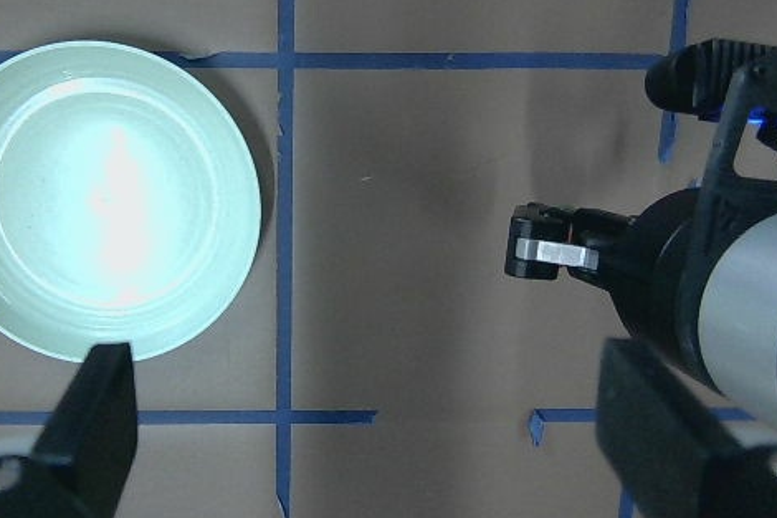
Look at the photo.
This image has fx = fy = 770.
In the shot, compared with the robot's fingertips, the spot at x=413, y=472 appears lower.
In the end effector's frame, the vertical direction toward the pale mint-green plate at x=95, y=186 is down.
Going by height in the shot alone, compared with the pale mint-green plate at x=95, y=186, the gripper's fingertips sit lower.
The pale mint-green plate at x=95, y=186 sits 0.34 m from the gripper's fingertips.
